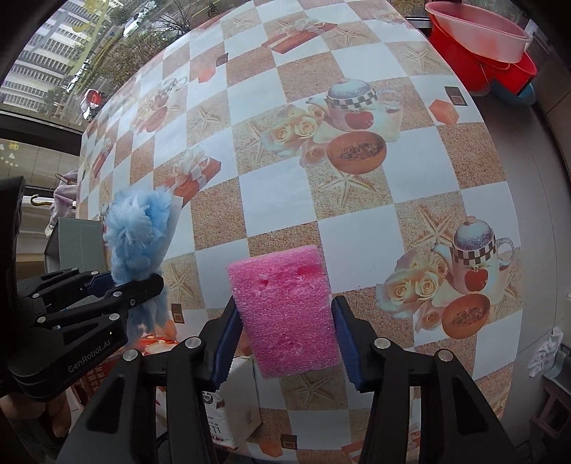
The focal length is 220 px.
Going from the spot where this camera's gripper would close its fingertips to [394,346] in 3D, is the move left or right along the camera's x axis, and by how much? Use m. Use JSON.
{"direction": "right", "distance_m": 0.040}

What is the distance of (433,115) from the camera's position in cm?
14.6

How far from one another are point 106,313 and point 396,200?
8.77 inches

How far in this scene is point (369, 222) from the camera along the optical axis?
0.552 feet

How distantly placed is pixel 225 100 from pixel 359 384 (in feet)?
0.938

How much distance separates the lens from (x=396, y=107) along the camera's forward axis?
15.7 cm

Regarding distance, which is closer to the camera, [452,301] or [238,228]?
[452,301]

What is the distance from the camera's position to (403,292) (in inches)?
6.26

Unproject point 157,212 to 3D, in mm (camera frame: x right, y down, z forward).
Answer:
(-92, -22, 134)

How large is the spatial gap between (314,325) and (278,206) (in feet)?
0.387

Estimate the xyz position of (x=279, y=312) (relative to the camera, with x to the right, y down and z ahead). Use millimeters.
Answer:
(-4, 33, 103)

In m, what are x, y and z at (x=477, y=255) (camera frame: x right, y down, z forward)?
(0.162, 0.009, 0.136)

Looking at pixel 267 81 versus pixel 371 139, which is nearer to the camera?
pixel 371 139

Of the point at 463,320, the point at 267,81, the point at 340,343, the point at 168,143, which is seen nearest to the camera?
the point at 340,343

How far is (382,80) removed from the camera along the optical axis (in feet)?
0.523

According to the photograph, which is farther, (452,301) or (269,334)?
(452,301)

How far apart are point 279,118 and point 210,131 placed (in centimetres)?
8.6

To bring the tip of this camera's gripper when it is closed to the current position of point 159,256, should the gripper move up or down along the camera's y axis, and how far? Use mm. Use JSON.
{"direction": "up", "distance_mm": 27}

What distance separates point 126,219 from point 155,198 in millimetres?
26

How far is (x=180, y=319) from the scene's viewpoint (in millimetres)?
230

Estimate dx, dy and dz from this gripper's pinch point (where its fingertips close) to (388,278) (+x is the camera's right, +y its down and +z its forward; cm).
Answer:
(8.0, -0.9, 3.4)

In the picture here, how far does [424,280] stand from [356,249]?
0.211 ft

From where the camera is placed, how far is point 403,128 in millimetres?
157

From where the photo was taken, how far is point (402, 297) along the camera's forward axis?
15.9cm

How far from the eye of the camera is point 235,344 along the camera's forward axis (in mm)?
91

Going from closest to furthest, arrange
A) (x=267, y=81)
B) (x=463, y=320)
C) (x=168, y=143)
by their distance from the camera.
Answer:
(x=463, y=320) → (x=267, y=81) → (x=168, y=143)

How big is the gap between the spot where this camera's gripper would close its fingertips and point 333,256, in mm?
66
